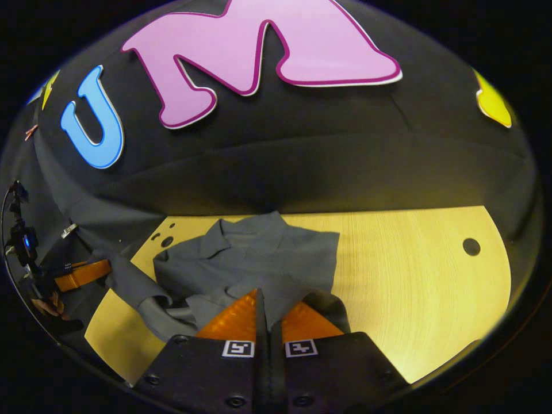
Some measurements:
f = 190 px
Looking through the camera, pixel [325, 142] is about 26 centimeters away.
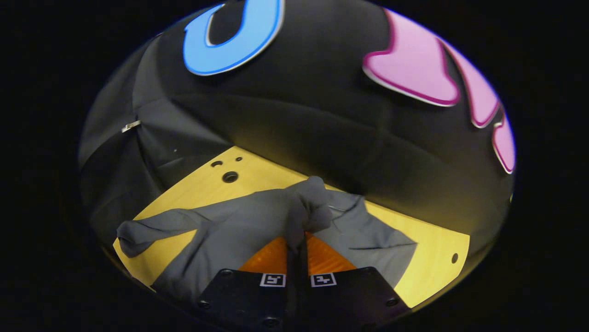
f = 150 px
Looking through the camera, pixel [185, 138] is about 51 centimeters away.
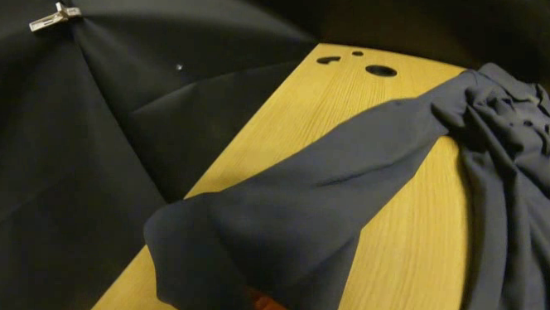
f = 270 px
Looking through the camera, pixel [337, 44] is about 55 centimeters away.
